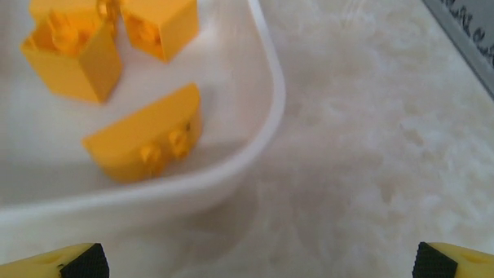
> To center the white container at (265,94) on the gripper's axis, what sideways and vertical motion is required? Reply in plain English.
The alignment correction needed for the white container at (265,94) in the end effector's frame is 0.2 cm right and 2.6 cm up.
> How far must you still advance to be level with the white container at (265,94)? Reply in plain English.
For the fingertips to be even with the white container at (265,94), the arm must advance 7.5 cm.
